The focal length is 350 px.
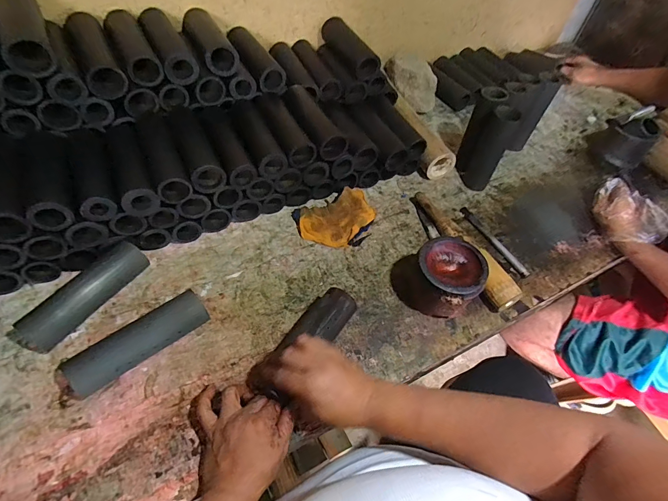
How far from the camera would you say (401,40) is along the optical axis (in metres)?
0.975

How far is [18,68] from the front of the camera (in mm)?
516

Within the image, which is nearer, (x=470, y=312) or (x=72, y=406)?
(x=72, y=406)

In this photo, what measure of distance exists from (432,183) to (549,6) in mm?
844

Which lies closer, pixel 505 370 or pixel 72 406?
pixel 72 406

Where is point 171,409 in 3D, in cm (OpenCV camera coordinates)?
(-21.6, 21.3, 47.5)

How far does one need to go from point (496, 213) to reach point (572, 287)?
0.206 meters

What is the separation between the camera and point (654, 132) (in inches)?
31.54

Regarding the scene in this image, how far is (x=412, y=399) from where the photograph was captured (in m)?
0.395

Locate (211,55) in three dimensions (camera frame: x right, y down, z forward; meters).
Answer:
(-0.212, -0.339, 0.626)

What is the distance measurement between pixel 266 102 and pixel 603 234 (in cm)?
74.2

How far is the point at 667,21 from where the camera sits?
1.009 m

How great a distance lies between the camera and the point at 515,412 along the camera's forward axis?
0.341 m

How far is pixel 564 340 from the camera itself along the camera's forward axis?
2.328 ft

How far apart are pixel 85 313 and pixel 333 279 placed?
1.231 feet

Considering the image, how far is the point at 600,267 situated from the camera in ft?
2.255

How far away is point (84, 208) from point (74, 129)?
0.180 metres

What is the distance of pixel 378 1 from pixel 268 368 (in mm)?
886

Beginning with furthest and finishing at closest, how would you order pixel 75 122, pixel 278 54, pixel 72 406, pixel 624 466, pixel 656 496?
pixel 278 54
pixel 75 122
pixel 72 406
pixel 624 466
pixel 656 496

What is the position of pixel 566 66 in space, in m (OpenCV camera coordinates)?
(0.658, -0.519, 0.990)

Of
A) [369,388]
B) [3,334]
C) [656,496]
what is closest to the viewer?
[656,496]

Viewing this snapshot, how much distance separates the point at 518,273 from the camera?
65.1cm
